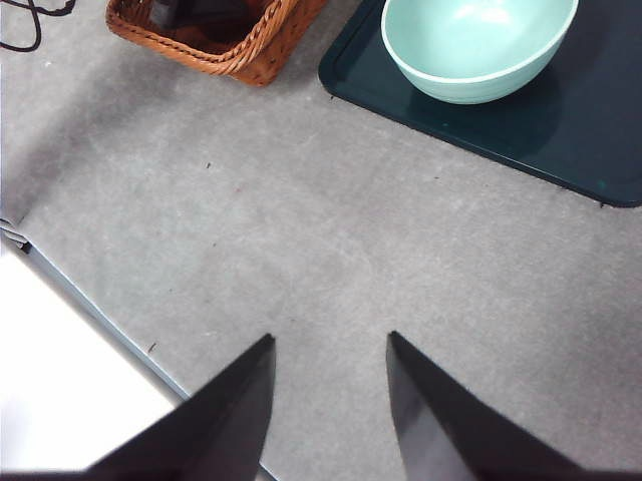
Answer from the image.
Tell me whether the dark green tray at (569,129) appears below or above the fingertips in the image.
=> Above.
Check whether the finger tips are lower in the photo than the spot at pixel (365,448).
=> No.
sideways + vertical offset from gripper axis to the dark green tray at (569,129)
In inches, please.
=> 6.2 inches to the right / 1.2 inches up.
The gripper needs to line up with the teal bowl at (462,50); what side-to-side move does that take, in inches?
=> 4.0 inches to the right.
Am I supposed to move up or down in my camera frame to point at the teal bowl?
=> Up.
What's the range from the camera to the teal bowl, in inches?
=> 13.5 inches.
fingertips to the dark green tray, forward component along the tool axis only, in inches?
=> 7.9 inches.
